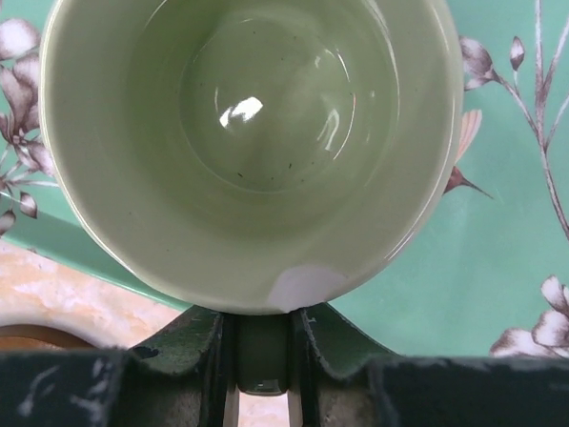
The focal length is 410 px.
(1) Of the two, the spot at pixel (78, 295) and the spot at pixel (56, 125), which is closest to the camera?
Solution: spot at pixel (56, 125)
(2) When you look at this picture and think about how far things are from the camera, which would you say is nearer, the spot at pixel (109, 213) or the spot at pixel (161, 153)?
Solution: spot at pixel (109, 213)
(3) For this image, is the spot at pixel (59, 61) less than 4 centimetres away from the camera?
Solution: no
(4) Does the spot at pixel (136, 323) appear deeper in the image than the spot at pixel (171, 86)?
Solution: yes
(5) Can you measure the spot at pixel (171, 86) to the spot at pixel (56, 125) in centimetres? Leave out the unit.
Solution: 4.9
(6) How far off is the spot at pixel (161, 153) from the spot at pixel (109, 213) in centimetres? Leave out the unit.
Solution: 3.4
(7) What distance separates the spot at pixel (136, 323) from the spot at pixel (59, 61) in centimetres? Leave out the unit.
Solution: 14.4
